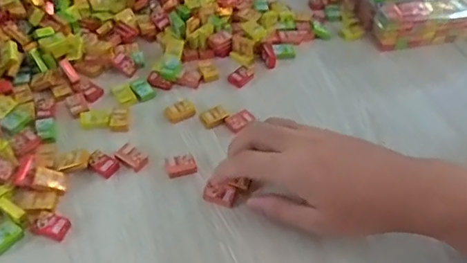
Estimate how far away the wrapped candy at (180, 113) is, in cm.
44.5
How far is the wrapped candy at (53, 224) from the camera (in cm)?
35.3
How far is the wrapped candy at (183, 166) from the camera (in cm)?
40.2
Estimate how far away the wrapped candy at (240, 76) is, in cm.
48.9
